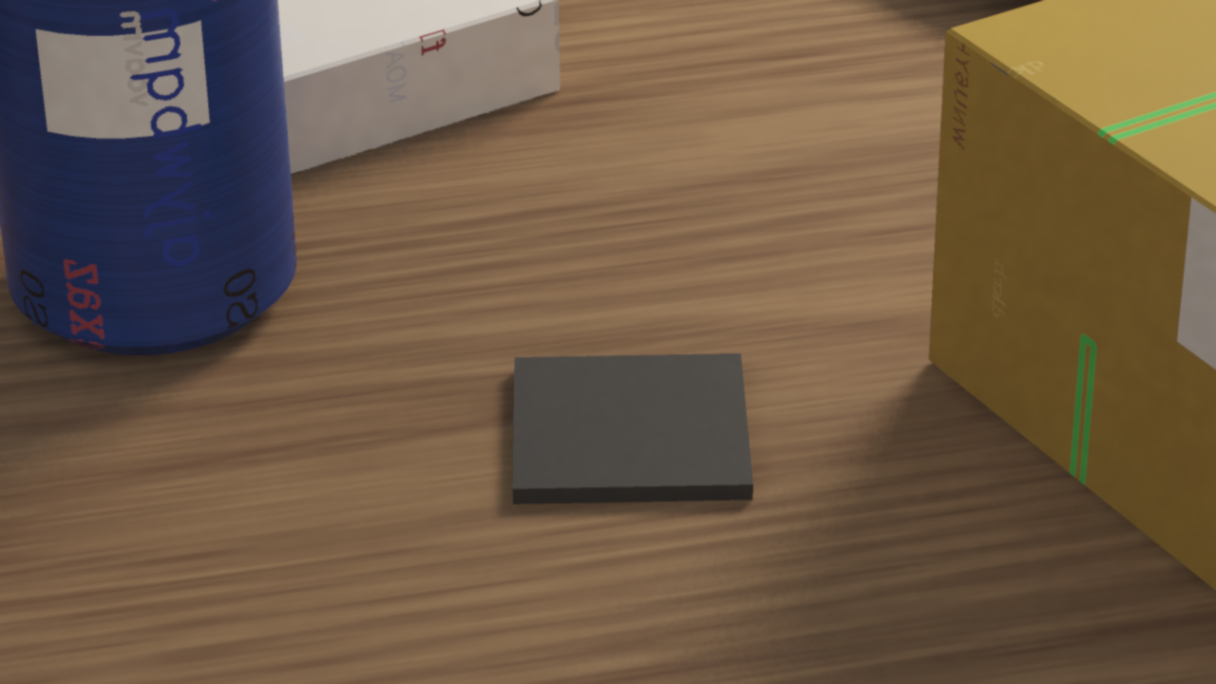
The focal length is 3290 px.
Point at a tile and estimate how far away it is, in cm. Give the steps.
Pixel: (630, 429)
Edges: (513, 430), (746, 426)
Span in pixels = √((746 - 513)² + (430 - 426)²) = 233 px
Physical span ≈ 4.7 cm
Depth = focal length × physical span / span in pixels = 3290 × 4.7 / 233 = 66.4 cm
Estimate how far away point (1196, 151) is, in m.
0.607
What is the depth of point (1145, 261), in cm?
61.3
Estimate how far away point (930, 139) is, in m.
0.773
